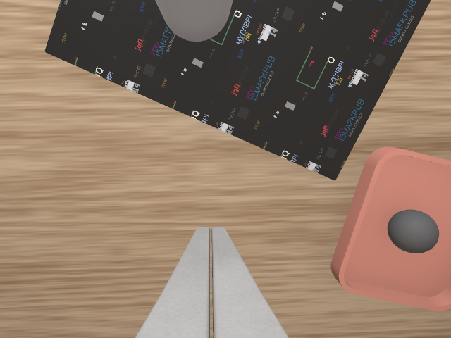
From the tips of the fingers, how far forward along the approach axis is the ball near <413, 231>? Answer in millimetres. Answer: Approximately 78 mm
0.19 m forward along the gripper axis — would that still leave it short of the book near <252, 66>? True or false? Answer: False
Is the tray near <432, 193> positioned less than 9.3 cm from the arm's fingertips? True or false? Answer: False
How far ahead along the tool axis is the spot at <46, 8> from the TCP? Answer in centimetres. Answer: Approximately 10.6 cm
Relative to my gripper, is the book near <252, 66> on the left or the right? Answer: Right
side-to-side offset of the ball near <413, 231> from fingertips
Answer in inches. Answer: 5.7 in right
